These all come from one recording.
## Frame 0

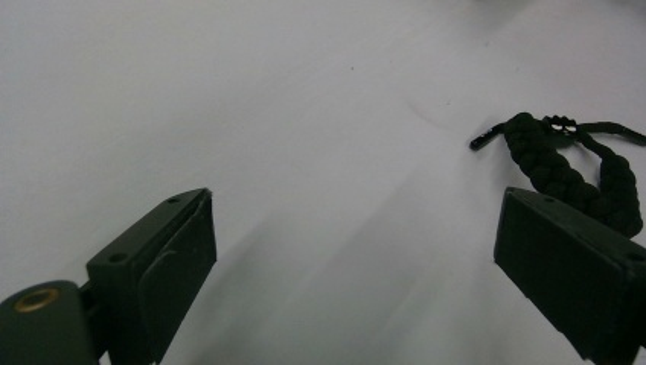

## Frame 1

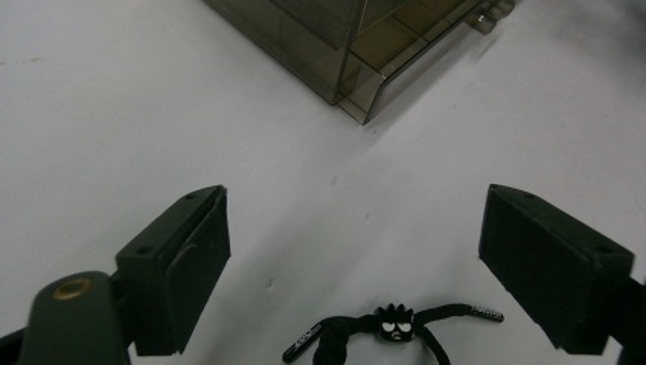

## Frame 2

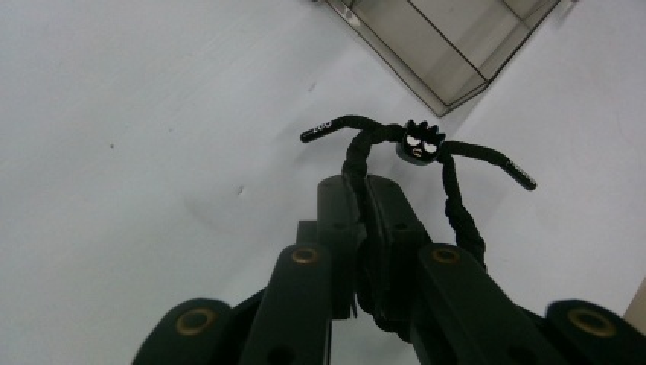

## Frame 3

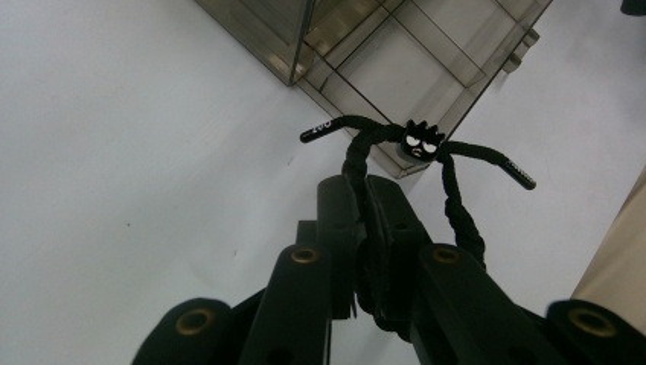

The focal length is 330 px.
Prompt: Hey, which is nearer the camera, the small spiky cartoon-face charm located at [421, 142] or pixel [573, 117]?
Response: small spiky cartoon-face charm located at [421, 142]

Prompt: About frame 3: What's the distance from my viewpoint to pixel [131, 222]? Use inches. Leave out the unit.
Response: 6.0

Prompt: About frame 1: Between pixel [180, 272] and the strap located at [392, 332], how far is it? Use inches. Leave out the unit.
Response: 3.4

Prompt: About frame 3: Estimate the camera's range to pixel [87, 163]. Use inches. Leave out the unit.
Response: 6.0

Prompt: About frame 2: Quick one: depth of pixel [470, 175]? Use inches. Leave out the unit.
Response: 6.0

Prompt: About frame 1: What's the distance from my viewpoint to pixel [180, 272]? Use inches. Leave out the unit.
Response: 2.7

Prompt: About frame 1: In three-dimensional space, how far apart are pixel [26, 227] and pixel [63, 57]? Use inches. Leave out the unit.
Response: 3.4

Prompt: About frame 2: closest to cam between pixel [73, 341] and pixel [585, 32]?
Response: pixel [73, 341]

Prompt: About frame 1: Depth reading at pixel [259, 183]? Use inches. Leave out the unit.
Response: 5.8

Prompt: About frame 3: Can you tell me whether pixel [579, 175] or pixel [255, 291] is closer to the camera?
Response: pixel [255, 291]

